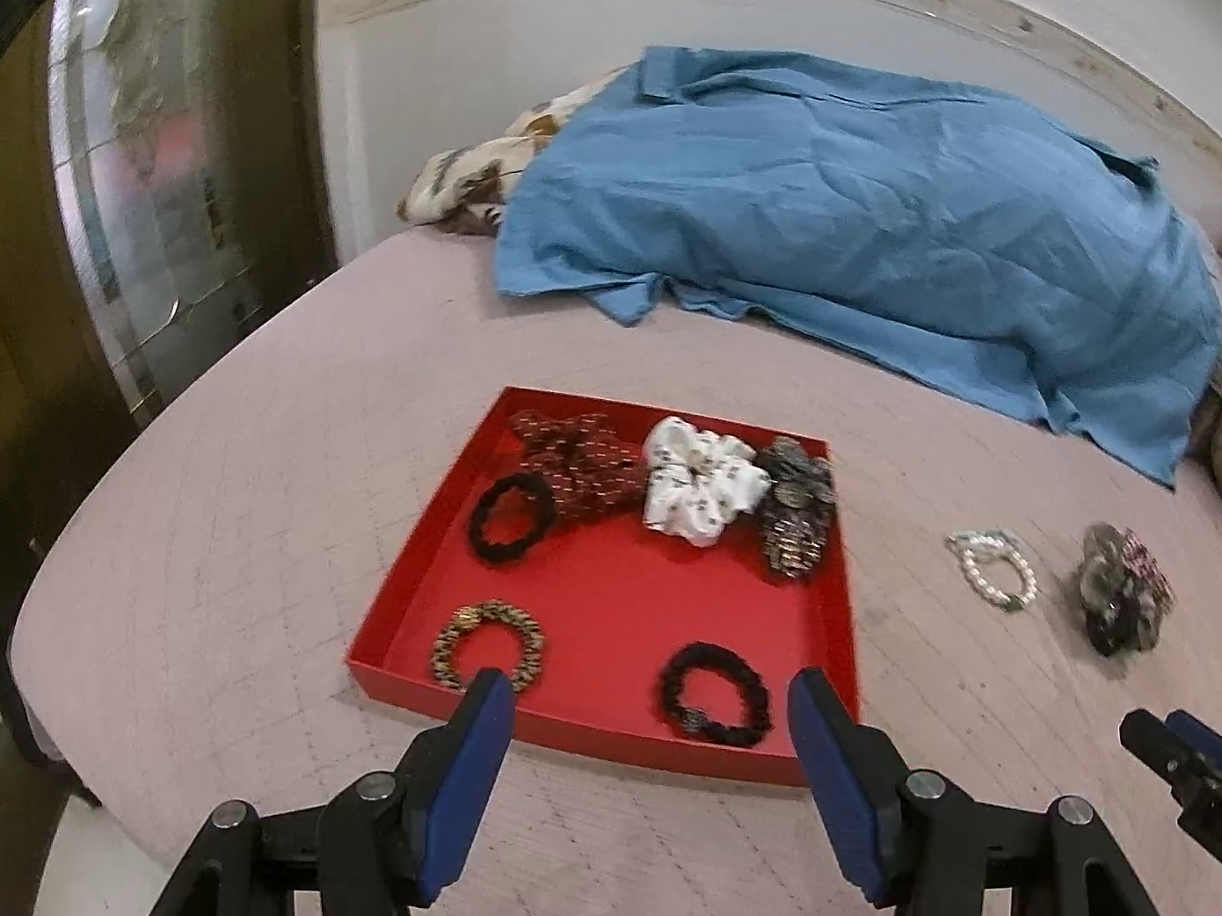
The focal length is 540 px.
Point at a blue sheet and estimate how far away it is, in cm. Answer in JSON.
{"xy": [928, 228], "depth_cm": 46.7}
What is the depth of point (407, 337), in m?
0.486
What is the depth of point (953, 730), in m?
0.256
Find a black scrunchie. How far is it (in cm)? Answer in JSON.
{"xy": [699, 656], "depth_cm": 26.6}
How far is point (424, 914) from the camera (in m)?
0.175
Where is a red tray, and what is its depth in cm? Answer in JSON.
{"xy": [615, 592], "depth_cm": 29.7}
